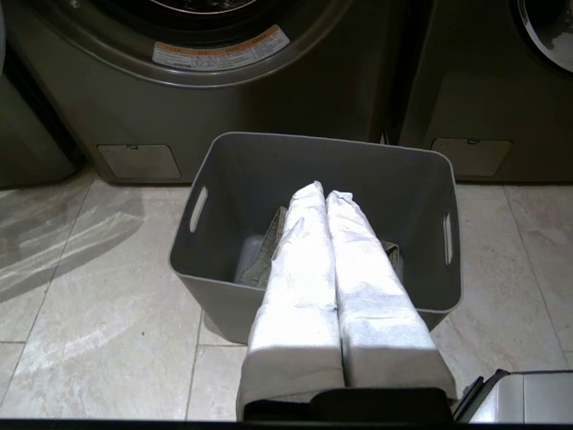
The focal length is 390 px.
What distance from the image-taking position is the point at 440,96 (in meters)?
0.716

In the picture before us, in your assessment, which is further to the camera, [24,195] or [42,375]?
[24,195]

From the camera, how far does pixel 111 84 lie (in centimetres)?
69.6

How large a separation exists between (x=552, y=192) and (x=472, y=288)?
1.110 ft

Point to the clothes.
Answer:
[264, 265]

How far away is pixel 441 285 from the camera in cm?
52.1

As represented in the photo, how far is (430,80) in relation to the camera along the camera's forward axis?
0.699 metres

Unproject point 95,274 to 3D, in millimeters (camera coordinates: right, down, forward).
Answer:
(-400, 125, 812)

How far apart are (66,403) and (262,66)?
678 mm

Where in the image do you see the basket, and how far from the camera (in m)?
(264, 160), 0.656 m

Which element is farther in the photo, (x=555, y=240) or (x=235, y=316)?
(x=555, y=240)

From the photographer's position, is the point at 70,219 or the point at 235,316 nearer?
the point at 235,316

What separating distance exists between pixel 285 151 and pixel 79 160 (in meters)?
0.596

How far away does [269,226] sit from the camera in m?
0.787

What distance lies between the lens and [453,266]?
0.489 m

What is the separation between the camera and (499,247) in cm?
81.1

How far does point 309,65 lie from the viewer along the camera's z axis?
2.222 ft

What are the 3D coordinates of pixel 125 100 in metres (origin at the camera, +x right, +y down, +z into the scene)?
(-0.300, -0.213, 0.725)

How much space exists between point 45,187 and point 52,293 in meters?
0.302
